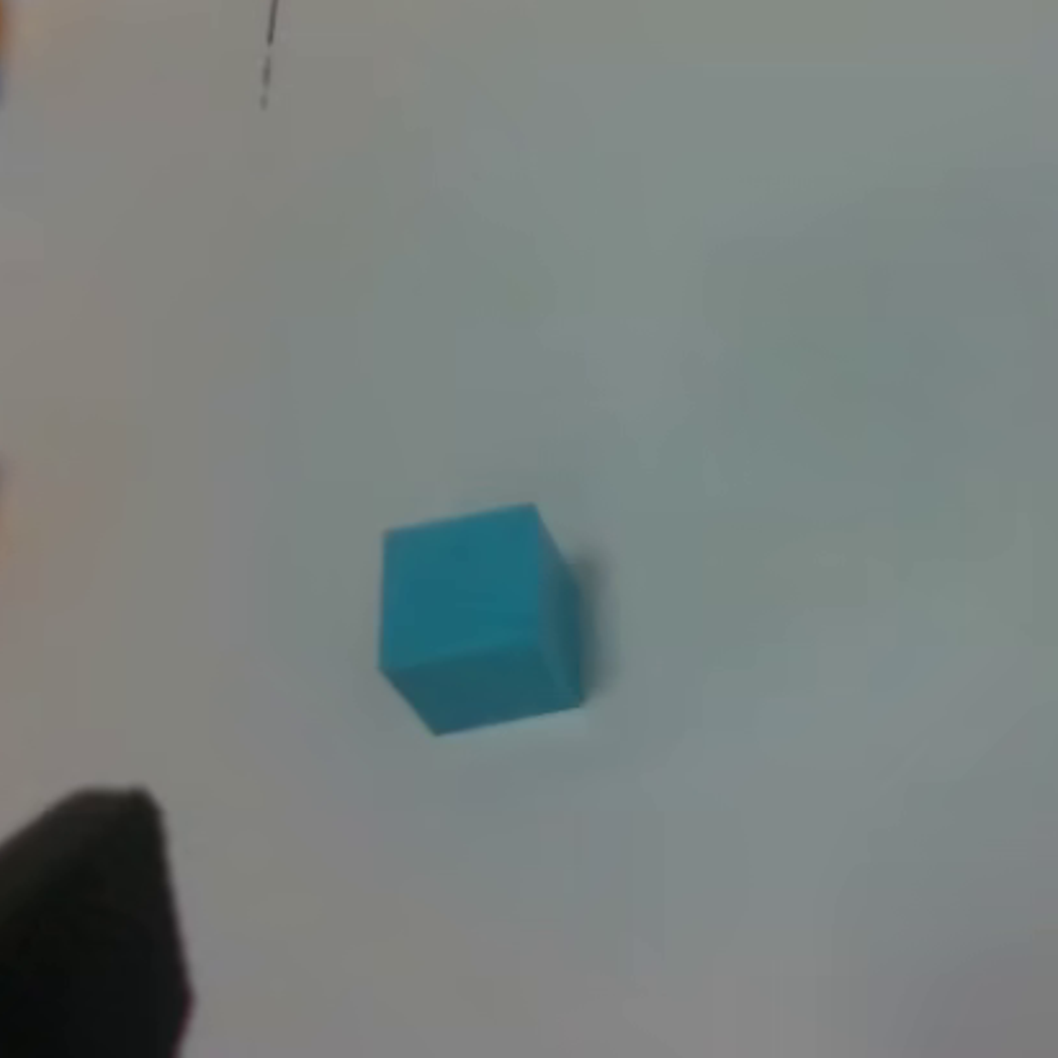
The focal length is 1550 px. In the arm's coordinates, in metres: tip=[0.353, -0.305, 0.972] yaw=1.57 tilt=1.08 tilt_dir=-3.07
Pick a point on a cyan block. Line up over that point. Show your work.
Cyan block: pixel (482, 608)
Going straight down, the gripper lands: below the image
Gap right in the image ≈ -0.087 m
Gap up in the image ≈ 0.164 m
Image right, in the arm's axes = (cos(yaw), sin(yaw)) = (cos(1.57), sin(1.57)) = (0.001, 1.000)
Image up, in the arm's axes = (-sin(yaw), cos(yaw)) = (-1.000, 0.001)
Move = gap right * image right + gap up * image up = -0.087 * (0.001, 1.000) + 0.164 * (-1.000, 0.001) = (-0.164, -0.087) m
Goal = tip + move = (0.353, -0.305) + (-0.164, -0.087) = (0.189, -0.392) m
Length of the move = sqrt((-0.164)^2 + (-0.087)^2) = 0.186 m
Already lined up (within 0.02 m)? 0.186 >= 0.02, so no
